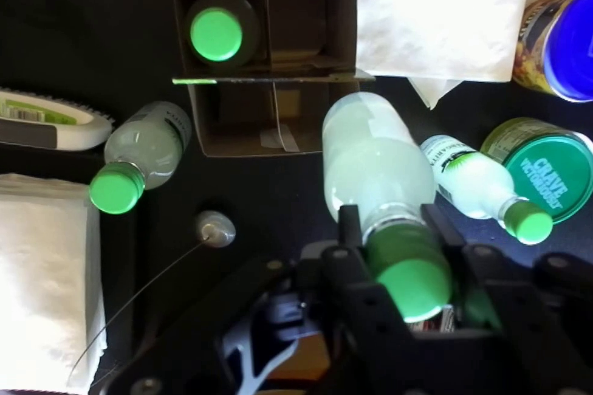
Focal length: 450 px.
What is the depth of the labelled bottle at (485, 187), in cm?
34.8
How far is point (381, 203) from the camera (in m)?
0.17
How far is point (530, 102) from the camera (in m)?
0.44
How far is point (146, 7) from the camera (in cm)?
36.6
